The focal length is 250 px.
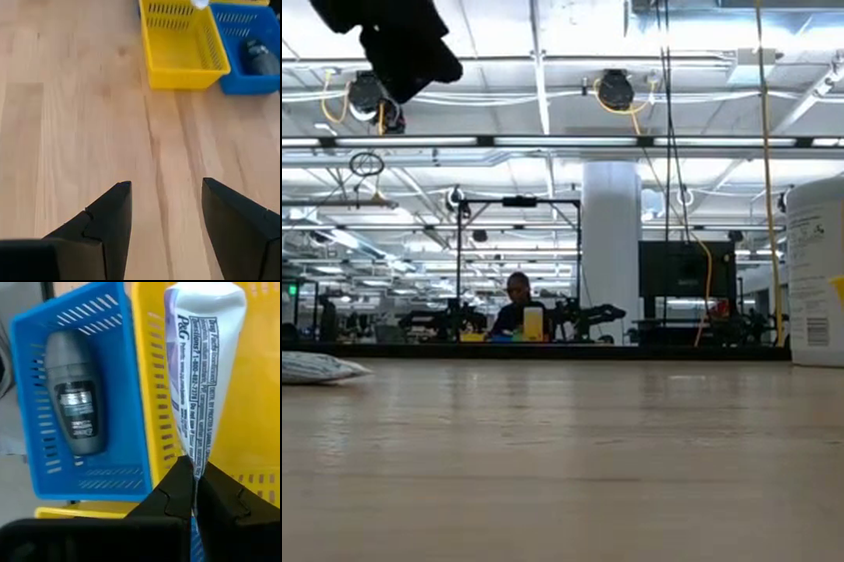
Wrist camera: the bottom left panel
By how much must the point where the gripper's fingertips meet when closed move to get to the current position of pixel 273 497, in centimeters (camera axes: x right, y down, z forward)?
(5.7, 2.5, 3.4)

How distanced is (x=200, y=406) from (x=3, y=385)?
0.692 meters

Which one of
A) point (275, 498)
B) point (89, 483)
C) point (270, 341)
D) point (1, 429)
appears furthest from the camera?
point (1, 429)

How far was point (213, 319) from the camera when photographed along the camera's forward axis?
0.244 feet

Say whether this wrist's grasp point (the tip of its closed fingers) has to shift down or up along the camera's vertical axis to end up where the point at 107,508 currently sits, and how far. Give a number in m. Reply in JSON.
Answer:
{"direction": "down", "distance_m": 0.046}

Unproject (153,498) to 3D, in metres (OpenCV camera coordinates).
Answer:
(0.004, 0.021, 0.067)

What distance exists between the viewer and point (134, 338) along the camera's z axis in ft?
0.541

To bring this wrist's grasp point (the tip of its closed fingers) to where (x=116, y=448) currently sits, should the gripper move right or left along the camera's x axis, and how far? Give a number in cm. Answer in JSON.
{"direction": "left", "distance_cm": 4.3}

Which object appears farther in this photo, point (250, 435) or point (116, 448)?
point (116, 448)

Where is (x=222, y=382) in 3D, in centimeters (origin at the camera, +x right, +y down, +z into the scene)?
(2.7, -1.3, 8.0)

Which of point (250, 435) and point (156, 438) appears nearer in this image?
point (156, 438)

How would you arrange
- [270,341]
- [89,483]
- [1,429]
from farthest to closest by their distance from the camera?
[1,429] > [89,483] > [270,341]

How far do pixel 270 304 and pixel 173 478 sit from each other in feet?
0.509

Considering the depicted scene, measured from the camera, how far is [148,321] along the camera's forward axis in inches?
6.42

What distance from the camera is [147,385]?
0.517ft

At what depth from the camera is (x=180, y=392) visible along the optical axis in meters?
0.084

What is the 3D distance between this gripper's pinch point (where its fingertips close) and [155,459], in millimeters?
53

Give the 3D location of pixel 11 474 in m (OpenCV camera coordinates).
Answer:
(-0.729, 0.300, 1.512)

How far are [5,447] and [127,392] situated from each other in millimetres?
572

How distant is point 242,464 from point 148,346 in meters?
0.110

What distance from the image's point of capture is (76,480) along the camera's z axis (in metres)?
0.234

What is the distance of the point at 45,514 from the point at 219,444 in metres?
0.153

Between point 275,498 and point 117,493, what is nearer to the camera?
point 275,498

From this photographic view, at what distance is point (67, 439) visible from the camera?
233mm

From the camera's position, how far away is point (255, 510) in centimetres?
5.9

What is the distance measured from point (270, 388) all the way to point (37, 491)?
0.656 ft

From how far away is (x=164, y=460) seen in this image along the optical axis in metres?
0.164
